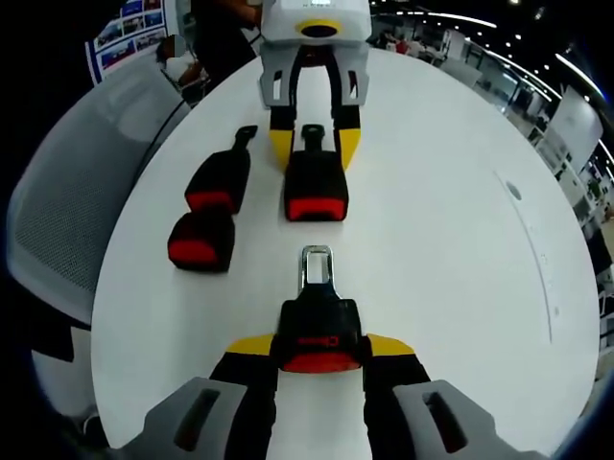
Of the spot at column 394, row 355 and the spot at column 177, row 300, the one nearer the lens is the spot at column 394, row 355.
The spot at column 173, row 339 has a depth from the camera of 121 millimetres.
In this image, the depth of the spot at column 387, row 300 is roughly 144 millimetres.
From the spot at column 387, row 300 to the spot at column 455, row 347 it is 79 millimetres.
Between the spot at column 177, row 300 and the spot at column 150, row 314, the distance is 37 millimetres.
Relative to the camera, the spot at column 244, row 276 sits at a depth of 151 millimetres.
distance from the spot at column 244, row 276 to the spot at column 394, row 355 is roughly 120 millimetres
